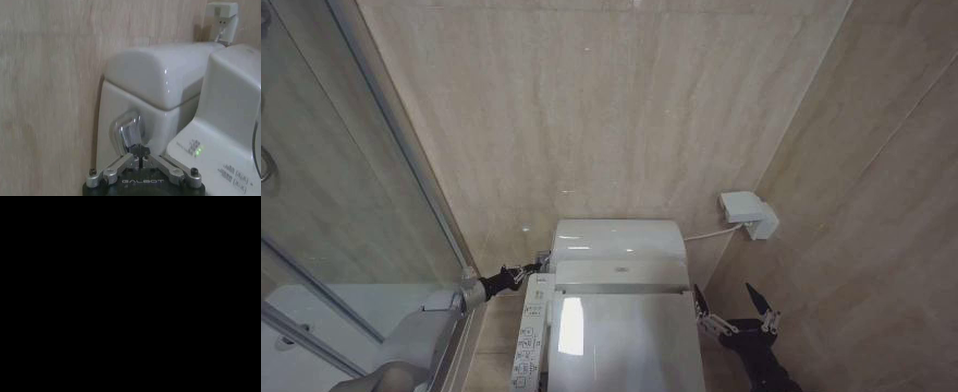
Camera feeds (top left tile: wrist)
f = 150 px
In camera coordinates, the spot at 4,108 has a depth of 215 mm.
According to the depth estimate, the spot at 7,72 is 212 mm from the camera.
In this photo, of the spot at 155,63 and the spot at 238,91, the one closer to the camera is the spot at 238,91.
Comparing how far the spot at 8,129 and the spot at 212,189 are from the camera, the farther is the spot at 8,129.
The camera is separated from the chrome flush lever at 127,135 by 218 mm.
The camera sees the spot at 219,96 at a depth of 197 mm.
